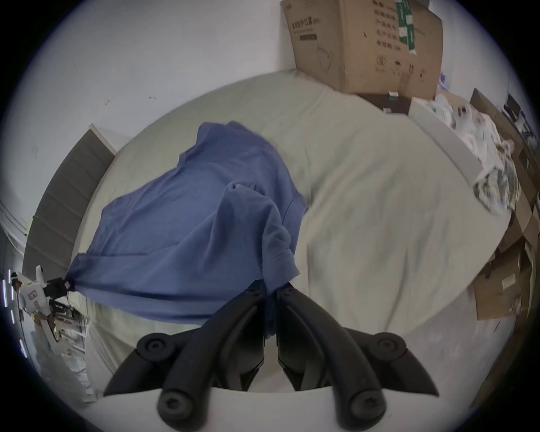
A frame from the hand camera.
Quick check: how far is the point at (273, 159) from the point at (292, 206) (millimeters)? Just the number.
=> 98
the point at (326, 269) or the point at (292, 206) nearer to camera
=> point at (326, 269)
Now find how far the point at (316, 137) is from the point at (294, 199). (Unit: millimeters) Just the number.
=> 167
What's the depth to the point at (294, 199) (millimeters)? Just the number.
=> 214
